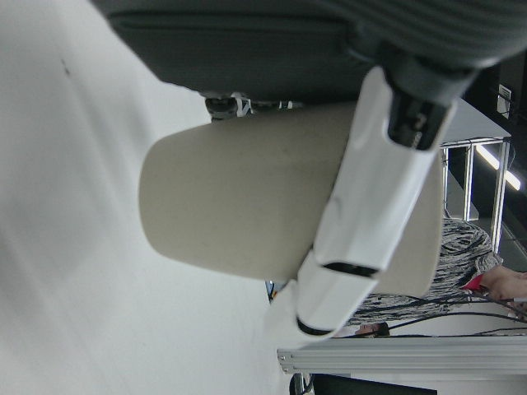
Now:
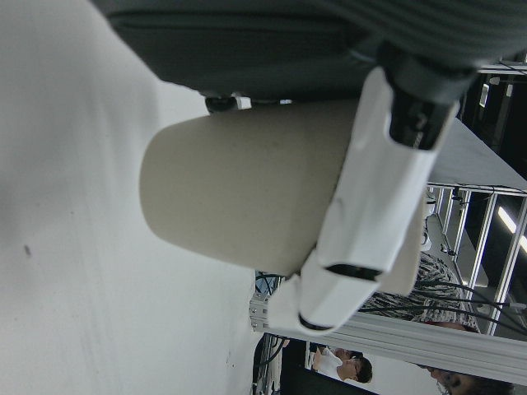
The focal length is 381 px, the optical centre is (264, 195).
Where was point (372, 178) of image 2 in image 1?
moved
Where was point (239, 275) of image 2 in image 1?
[263, 339]
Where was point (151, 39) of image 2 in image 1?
on the gripper
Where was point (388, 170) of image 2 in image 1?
moved
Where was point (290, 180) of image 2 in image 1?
moved
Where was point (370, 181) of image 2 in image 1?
moved
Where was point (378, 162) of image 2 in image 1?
moved
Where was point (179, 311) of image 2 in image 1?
out of view
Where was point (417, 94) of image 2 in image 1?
on the gripper
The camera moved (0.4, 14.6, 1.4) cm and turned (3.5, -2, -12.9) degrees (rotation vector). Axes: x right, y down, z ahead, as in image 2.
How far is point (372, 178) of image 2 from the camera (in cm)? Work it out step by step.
Same point in image 1: it moved, so can't triangulate
Estimated depth ≈ 9.1 cm
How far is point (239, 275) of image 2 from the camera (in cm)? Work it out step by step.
Same point in image 1: (263, 339)
Lens distortion: small
Without the rotation = (263, 339) rotated by (-3.5, 2, 12.9) degrees = (241, 363)
Parallax in y = 363 - 275 = 88 px
Pixels from centre = 363 - 195 = 168 px
Depth = (focal length * move down - pixels from centre * move ahead) / parallax = (381 * 14.6 - 168 * 1.4) / 88 = (5562.6 - 235.2) / 88 = 5327.4 / 88 = 60.5 cm
